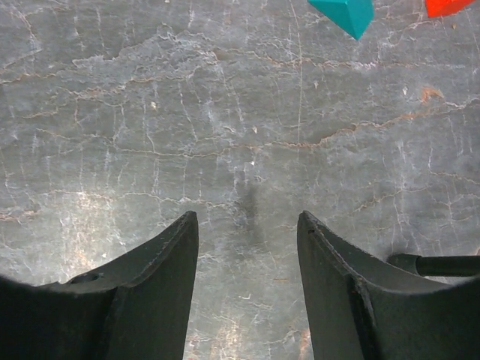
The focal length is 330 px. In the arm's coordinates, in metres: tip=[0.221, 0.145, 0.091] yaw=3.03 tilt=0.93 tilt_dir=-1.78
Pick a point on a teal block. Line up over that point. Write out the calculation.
Teal block: pixel (344, 13)
Going straight down, the gripper lands at: (233, 208)
Error right in the picture ~ 0.077 m
Error up in the picture ~ 0.139 m
Picture right, in the arm's axes = (cos(yaw), sin(yaw)) = (cos(3.03), sin(3.03)) = (-0.994, 0.111)
Picture up, in the arm's axes = (-sin(yaw), cos(yaw)) = (-0.111, -0.994)
Move = error right * picture right + error up * picture up = 0.077 * (-0.994, 0.111) + 0.139 * (-0.111, -0.994) = (-0.092, -0.130) m
Goal = tip + move = (0.221, 0.145) + (-0.092, -0.130) = (0.129, 0.015) m
Distance to move = sqrt((-0.092)**2 + (-0.130)**2) = 0.159 m
Already lined up (within 0.02 m)? 0.159 >= 0.02, so no
